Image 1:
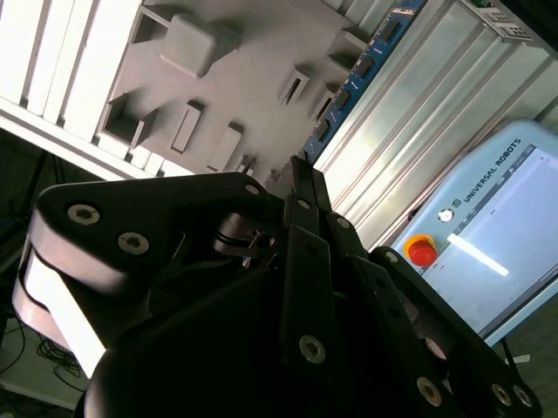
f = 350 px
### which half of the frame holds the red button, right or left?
right

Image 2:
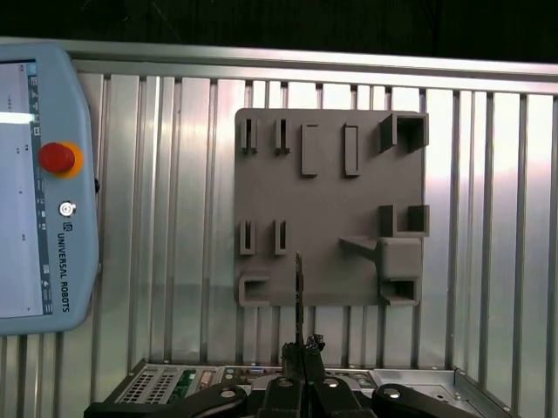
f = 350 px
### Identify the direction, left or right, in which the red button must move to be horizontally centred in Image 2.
right

